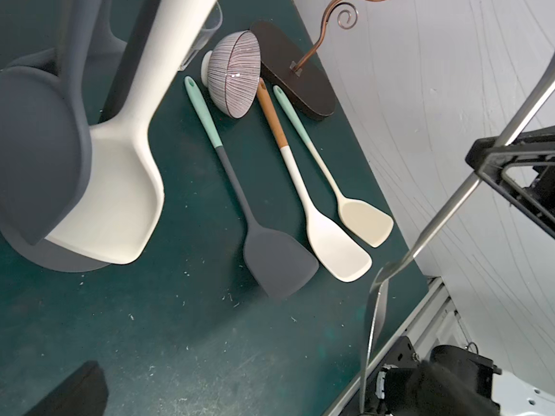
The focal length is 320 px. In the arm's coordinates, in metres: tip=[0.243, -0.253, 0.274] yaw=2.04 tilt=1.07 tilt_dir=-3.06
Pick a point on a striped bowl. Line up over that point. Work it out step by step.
Striped bowl: pixel (233, 71)
Going straight down, the gripper lands at: (92, 379)
Gap right in the picture ~ 0.086 m
Gap up in the picture ~ 0.343 m
Picture right, in the arm's axes = (cos(yaw), sin(yaw)) = (cos(2.04), sin(2.04)) = (-0.452, 0.892)
Picture up, in the arm's axes = (-sin(yaw), cos(yaw)) = (-0.892, -0.452)
Move = gap right * picture right + gap up * picture up = 0.086 * (-0.452, 0.892) + 0.343 * (-0.892, -0.452) = (-0.345, -0.078) m
Target = tip + move = (0.243, -0.253) + (-0.345, -0.078) = (-0.102, -0.331) m
Length of the move = sqrt((-0.345)**2 + (-0.078)**2) = 0.354 m
Lined up before the move (within 0.02 m)? 0.354 >= 0.02, so no
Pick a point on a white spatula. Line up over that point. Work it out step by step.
White spatula: pixel (114, 181)
Going straight down, the gripper lands at: (92, 379)
Gap right in the picture ~ -0.037 m (measured in the arm's xy plane; from this camera angle, the point appears right of the landing spot)
Gap up in the picture ~ 0.107 m
Picture right, in the arm's axes = (cos(yaw), sin(yaw)) = (cos(2.04), sin(2.04)) = (-0.452, 0.892)
Picture up, in the arm's axes = (-sin(yaw), cos(yaw)) = (-0.892, -0.452)
Move = gap right * picture right + gap up * picture up = -0.037 * (-0.452, 0.892) + 0.107 * (-0.892, -0.452) = (-0.079, -0.081) m
Target = tip + move = (0.243, -0.253) + (-0.079, -0.081) = (0.164, -0.334) m
Length of the move = sqrt((-0.079)**2 + (-0.081)**2) = 0.113 m
Lined up before the move (within 0.02 m)? 0.113 >= 0.02, so no
